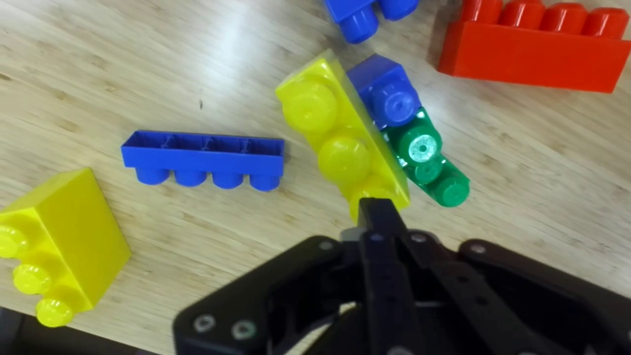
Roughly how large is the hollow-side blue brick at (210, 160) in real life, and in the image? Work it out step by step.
Physical size ≈ 12.9 cm
Opposite edges: (122, 156), (283, 165)
Apparent size = √((283 - 122)² + (165 - 156)²) = 161 px
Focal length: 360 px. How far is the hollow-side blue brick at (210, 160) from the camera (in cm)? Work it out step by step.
Distance = focal length × physical size / apparent size = 360 × 12.9 / 161 = 28.8 cm
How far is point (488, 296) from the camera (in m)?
0.091
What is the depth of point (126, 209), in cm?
34.8
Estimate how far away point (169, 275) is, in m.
0.390
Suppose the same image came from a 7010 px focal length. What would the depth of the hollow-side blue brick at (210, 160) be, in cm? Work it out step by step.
Distance = focal length × physical size / apparent size = 7010 × 12.9 / 161 = 561.7 cm
